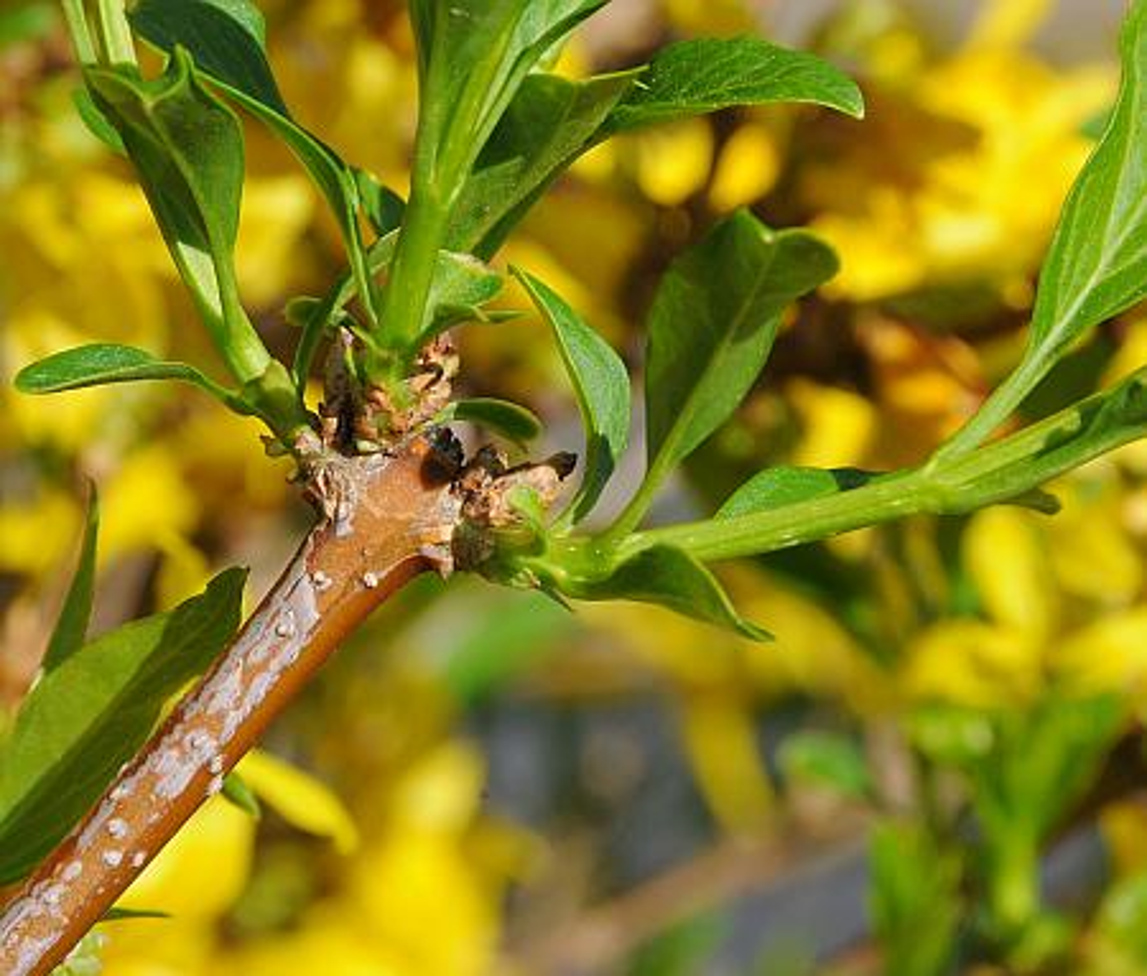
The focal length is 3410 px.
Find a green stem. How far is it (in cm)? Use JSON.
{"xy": [414, 268], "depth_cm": 28.6}
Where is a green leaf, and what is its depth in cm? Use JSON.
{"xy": [189, 189], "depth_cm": 29.2}
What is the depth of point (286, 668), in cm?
28.3
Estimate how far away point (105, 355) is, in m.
0.295
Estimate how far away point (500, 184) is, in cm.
29.3
